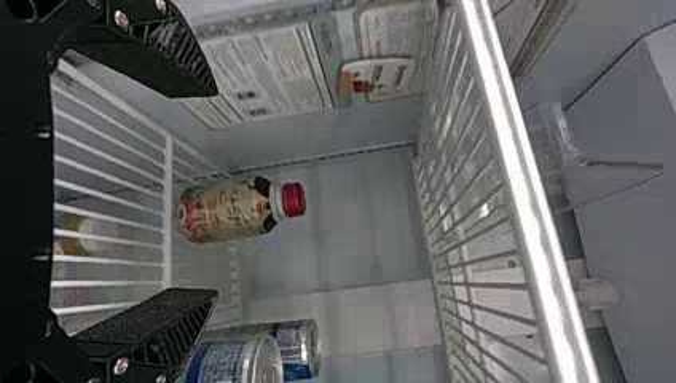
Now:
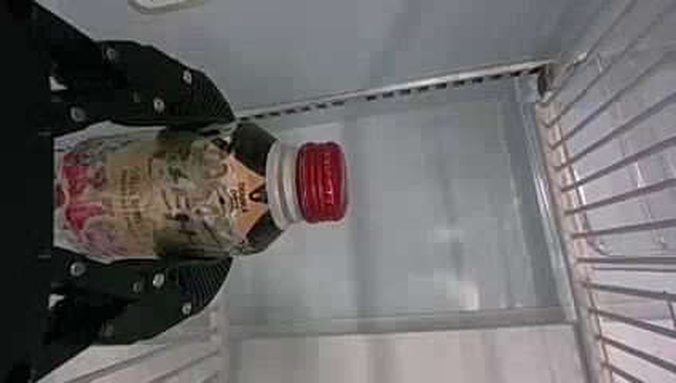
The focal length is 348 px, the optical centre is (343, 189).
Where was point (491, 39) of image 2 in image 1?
[380, 133]
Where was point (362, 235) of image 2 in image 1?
[320, 237]
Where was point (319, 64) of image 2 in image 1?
[293, 145]
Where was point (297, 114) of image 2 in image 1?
[281, 166]
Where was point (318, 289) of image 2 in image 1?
[294, 269]
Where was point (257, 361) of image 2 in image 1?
[259, 312]
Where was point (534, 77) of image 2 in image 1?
[410, 148]
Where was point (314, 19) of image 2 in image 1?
[291, 129]
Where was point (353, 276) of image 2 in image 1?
[315, 261]
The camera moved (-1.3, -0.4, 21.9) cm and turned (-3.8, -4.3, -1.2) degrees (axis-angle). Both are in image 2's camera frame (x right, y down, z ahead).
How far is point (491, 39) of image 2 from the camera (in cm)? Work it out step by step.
Same point in image 1: (380, 133)
Lens distortion: small
Without the rotation = (380, 133) rotated by (3.8, 4.3, 1.2) degrees = (409, 109)
Disparity in x = 409 - 491 = -82 px
Pixels from centre = 409 - 343 = 66 px
Depth = (focal length * move right - pixels from centre * move ahead) / disparity = (348 * (-1.3) - 66 * 21.9) / (-82) = (-452.4 - 1445.4) / (-82) = -1897.8 / (-82) = 23.1 cm
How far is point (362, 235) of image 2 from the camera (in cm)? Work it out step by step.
Same point in image 1: (320, 237)
Lens distortion: small
Without the rotation = (320, 237) rotated by (3.8, 4.3, 1.2) degrees = (345, 213)
Disparity in y = 213 - 235 = -22 px
Pixels from centre = 213 - 189 = 24 px
Depth = (focal length * move down - pixels from centre * move ahead) / disparity = (348 * (-0.4) - 24 * 21.9) / (-22) = (-139.2 - 525.6) / (-22) = -664.8 / (-22) = 30.2 cm
